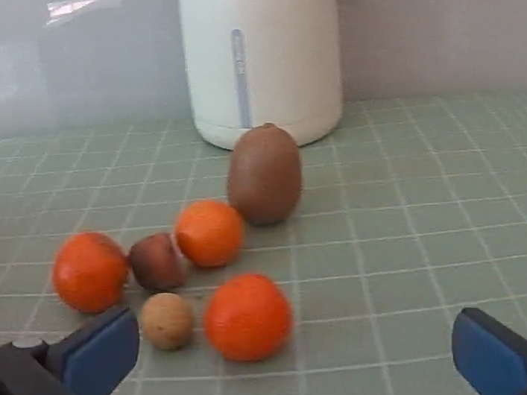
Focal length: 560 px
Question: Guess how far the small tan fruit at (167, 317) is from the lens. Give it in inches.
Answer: 9.6 inches

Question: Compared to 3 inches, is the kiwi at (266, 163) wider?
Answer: No

